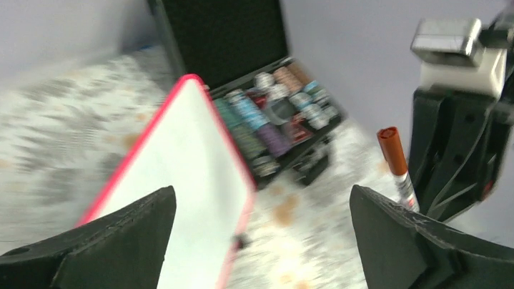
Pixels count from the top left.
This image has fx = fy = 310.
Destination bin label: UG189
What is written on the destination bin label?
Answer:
The destination bin label reads UG189.
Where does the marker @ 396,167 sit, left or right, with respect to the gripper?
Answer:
right
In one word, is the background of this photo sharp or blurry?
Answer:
Blurry
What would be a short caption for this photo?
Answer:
Robot grippers near an open black case
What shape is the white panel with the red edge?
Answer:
The white panel is a flat rectangle.
